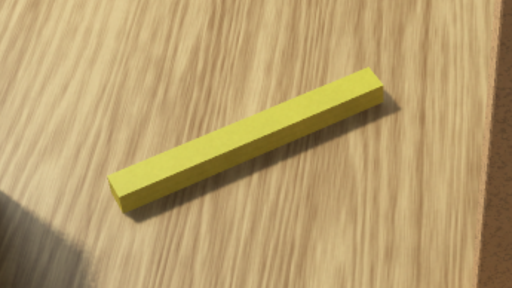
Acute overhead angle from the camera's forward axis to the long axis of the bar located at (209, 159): 69°
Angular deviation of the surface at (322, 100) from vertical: 89°
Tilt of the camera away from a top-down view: 42°
